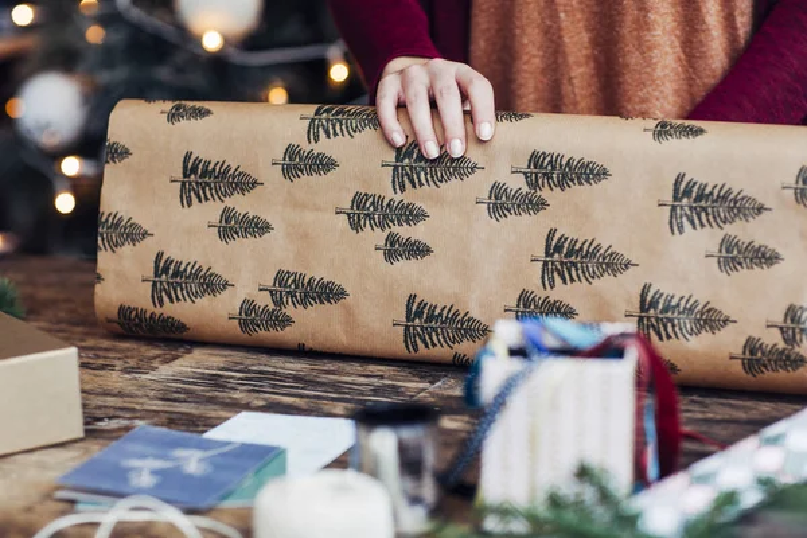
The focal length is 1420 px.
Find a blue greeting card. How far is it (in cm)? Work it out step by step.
Pixel: (172, 467)
Opposite edges: (59, 480), (283, 462)
Apparent size = sqrt((283 - 59)^2 + (480 - 462)^2) = 225 px
Real size: about 13.4 cm
Distance from the camera = focal length * real size / apparent size = 1420 * 13.4 / 225 = 84.6 cm
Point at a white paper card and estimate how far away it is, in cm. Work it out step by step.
Pixel: (292, 437)
Opposite edges: (205, 433), (351, 445)
Apparent size = sqrt((351 - 205)^2 + (445 - 433)^2) = 146 px
Real size: about 9.6 cm
Distance from the camera = focal length * real size / apparent size = 1420 * 9.6 / 146 = 93.4 cm
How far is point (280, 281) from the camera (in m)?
1.114
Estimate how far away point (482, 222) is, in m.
1.051
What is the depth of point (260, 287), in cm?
111.9
